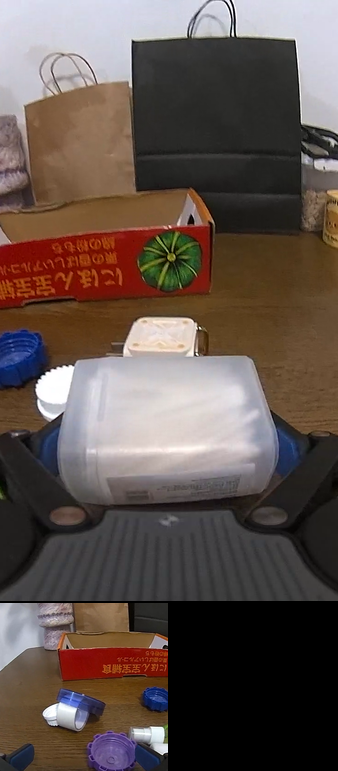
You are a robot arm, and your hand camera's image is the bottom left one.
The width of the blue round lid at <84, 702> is 1.8 centimetres.
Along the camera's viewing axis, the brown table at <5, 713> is 25.2 centimetres out.
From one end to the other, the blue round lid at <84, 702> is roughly 6.3 centimetres.
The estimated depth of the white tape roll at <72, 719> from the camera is 18.6 centimetres.
